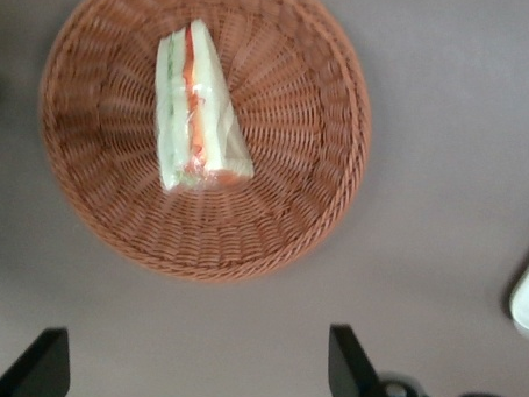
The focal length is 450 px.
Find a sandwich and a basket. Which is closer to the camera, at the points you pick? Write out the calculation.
Sandwich: at (198, 112), depth ≈ 33.7 cm
Basket: at (308, 165), depth ≈ 43.5 cm
Comparison: 33.7 < 43.5
Closer: sandwich
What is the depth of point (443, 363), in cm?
49.5
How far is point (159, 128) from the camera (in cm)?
34.8
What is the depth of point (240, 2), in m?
0.389
